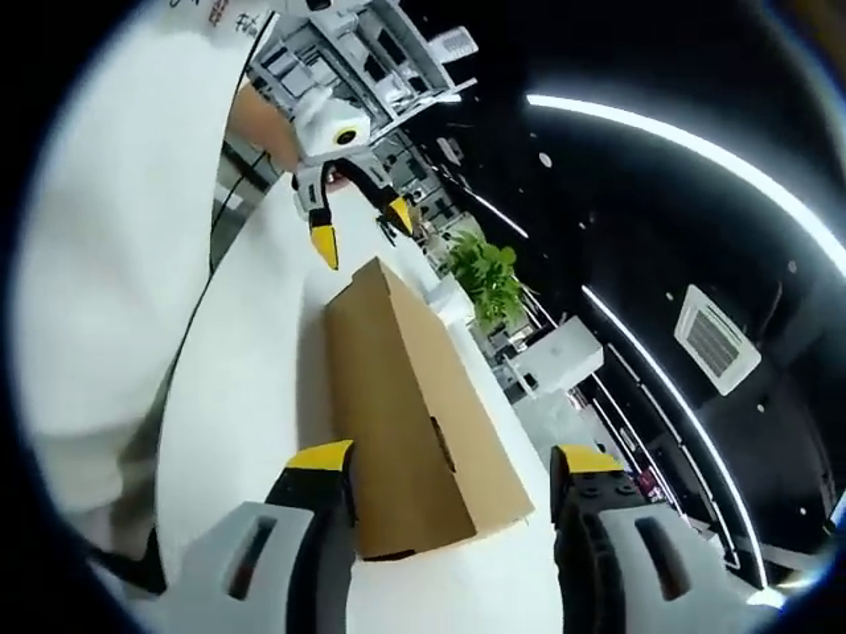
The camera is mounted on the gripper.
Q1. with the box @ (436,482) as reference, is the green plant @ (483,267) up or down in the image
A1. up

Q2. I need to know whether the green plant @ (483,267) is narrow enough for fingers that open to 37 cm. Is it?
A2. Yep.

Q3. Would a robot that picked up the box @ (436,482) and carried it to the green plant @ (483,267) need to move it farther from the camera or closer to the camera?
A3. farther

